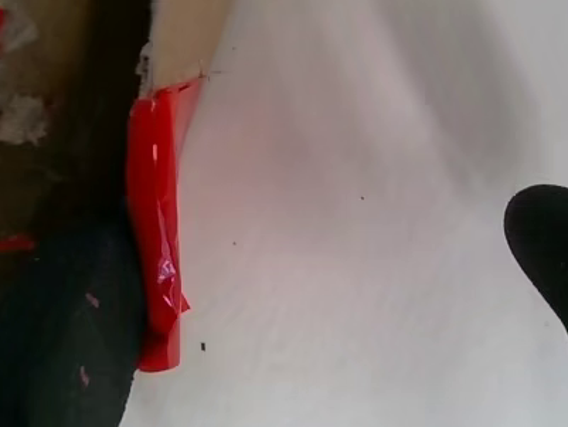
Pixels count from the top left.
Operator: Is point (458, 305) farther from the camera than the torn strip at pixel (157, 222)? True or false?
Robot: True.
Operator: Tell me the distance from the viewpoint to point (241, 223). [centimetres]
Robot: 13.8 centimetres.
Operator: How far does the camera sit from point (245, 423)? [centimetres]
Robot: 14.7 centimetres.
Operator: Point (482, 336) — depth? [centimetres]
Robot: 13.0 centimetres.
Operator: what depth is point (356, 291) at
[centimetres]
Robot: 13.5 centimetres.
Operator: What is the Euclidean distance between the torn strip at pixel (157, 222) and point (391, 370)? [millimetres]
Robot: 82 millimetres.
